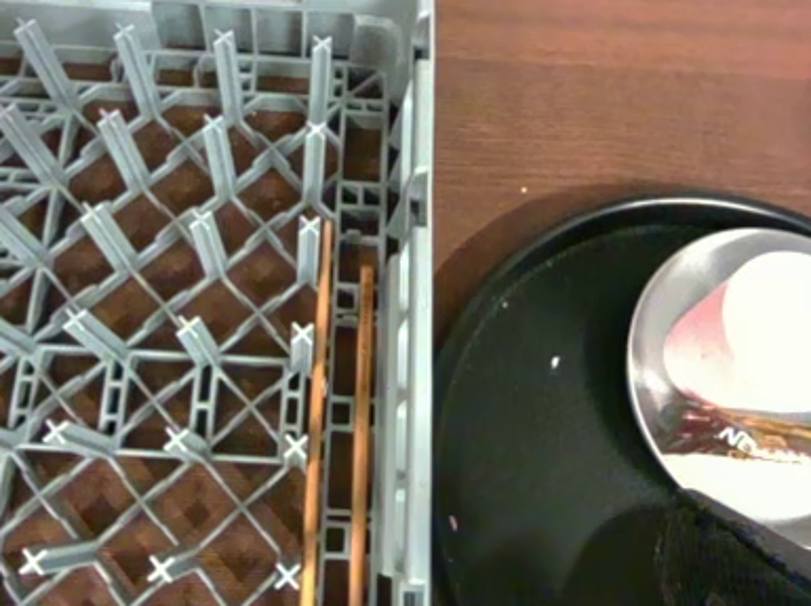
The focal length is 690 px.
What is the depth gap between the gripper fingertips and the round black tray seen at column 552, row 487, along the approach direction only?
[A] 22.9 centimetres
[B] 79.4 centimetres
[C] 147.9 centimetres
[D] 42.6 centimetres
A
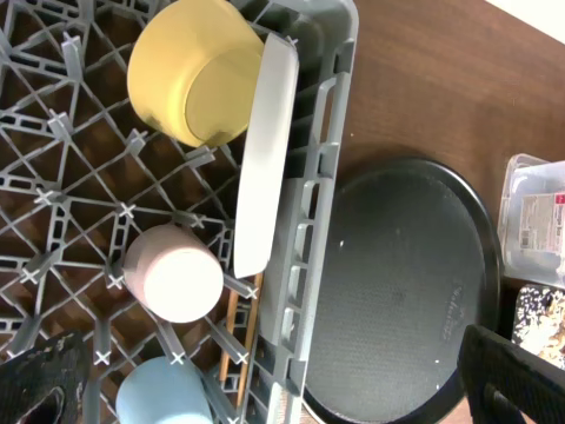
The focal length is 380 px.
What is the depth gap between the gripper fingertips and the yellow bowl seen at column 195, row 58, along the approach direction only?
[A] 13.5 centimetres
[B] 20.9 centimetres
B
